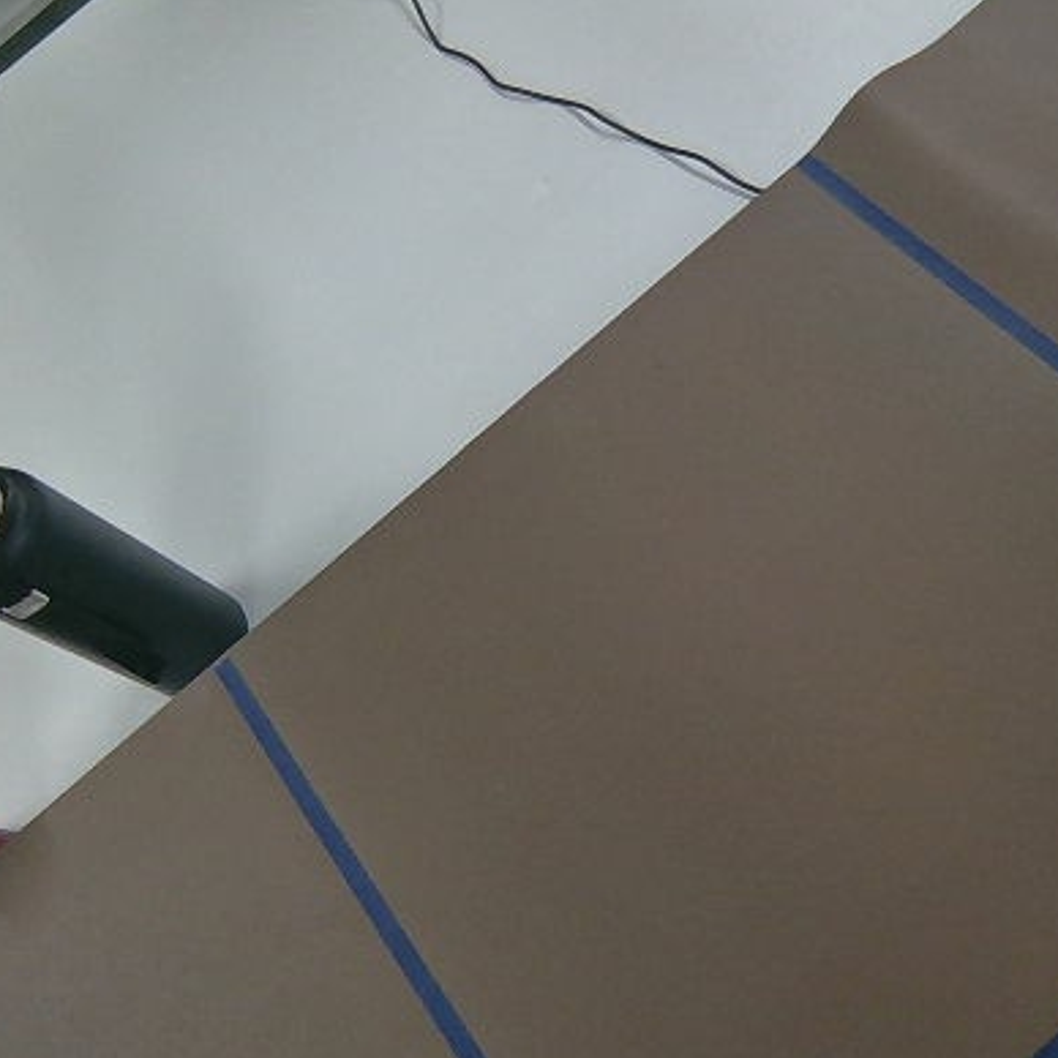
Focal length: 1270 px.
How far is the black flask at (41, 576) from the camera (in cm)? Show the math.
True size: about 6.8 cm
Opposite edges: (17, 626), (78, 504)
Apparent size = sqrt((78 - 17)^2 + (626 - 504)^2) = 136 px
Distance = focal length * true size / apparent size = 1270 * 6.8 / 136 = 63.5 cm
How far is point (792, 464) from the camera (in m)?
0.608
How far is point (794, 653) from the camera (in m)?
0.572
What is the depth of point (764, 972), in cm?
52.4
